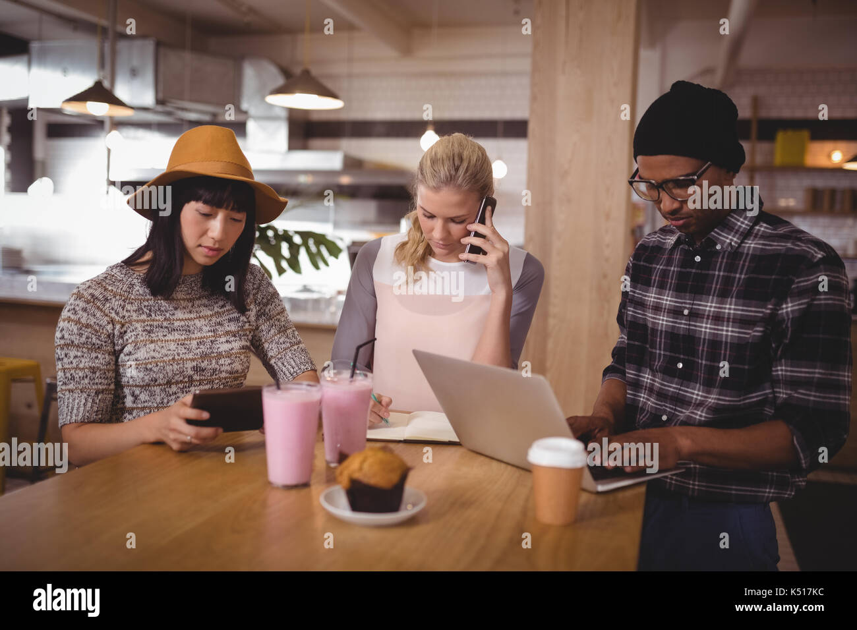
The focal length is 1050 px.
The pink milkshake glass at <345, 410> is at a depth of 1.642 meters.
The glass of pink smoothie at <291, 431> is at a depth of 1.558 meters.
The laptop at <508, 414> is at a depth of 1.611 meters.
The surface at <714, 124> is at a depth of 1.774 meters.
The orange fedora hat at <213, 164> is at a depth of 1.968 meters.
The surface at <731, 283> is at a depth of 1.812 meters.
